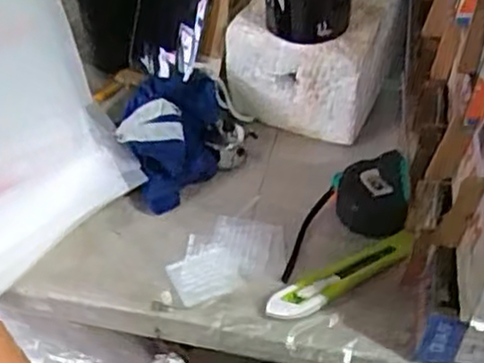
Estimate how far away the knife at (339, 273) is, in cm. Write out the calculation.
Edge pixels: (266, 316), (412, 243)
Physical size across the view ≈ 14.7 cm
Size in the image = √((412 - 266)² + (316 - 243)²) = 163 px
Focal length ≈ 710 px
Depth = focal length · physical size / size in the image = 710 · 14.7 / 163 = 64.0 cm
